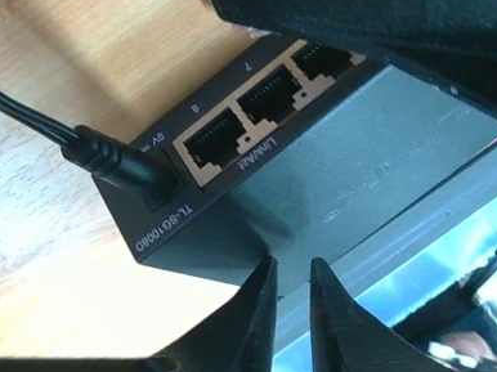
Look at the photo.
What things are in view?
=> A network switch, a plugged-in power cable, a tabletop and gripper parts
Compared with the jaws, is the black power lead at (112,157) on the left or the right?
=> Left.
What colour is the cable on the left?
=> Black
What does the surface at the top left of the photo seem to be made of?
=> Wood
